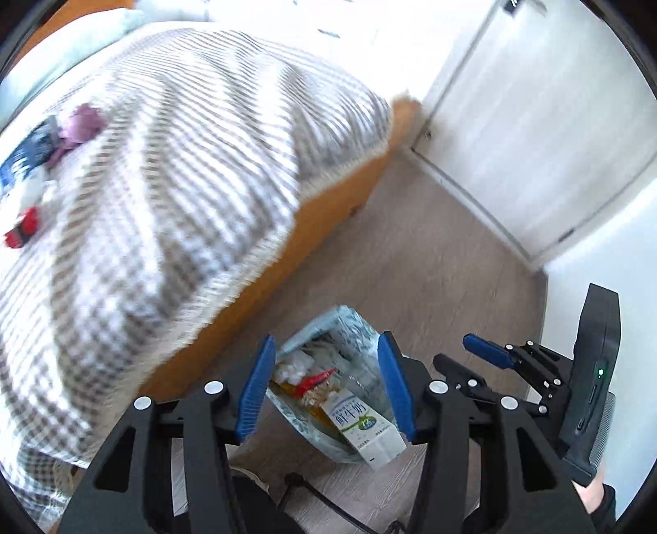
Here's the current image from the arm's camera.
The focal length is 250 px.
The distance from the camera to the spot at (242, 351) is 56.1 cm.
Looking at the spot at (319, 75) and the spot at (149, 329), the one further back is the spot at (319, 75).
Seen from the camera, the spot at (172, 127) lies at a depth of 21.7 cm.
In this image, the depth of the spot at (212, 114) is roughly 23.6 cm.
The distance from the spot at (233, 100) to the spot at (242, 351) is 51.4 cm.
